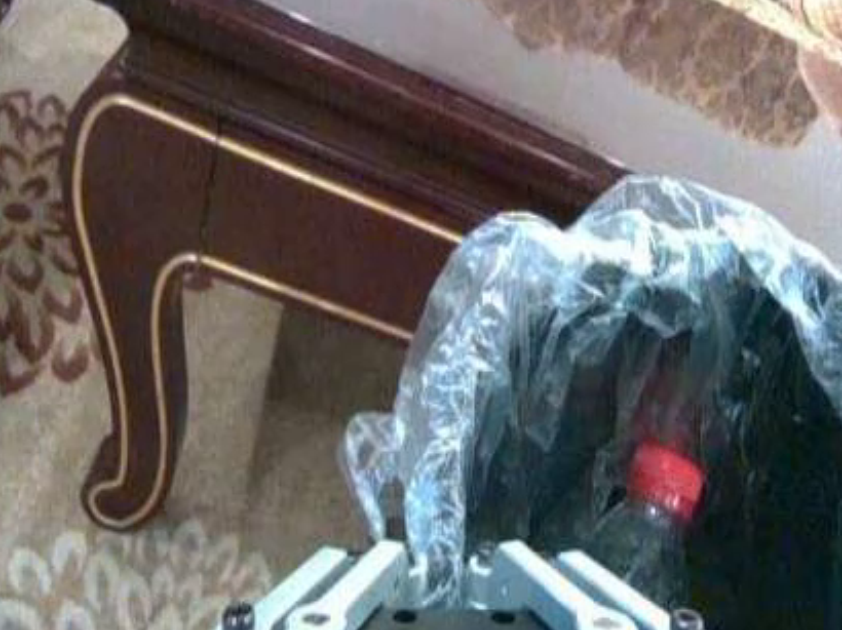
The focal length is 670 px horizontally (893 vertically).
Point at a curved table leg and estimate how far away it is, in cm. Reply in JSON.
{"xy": [138, 163], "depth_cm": 54.8}
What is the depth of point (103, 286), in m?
0.603
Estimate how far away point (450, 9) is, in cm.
62.4
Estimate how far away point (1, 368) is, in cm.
82.6
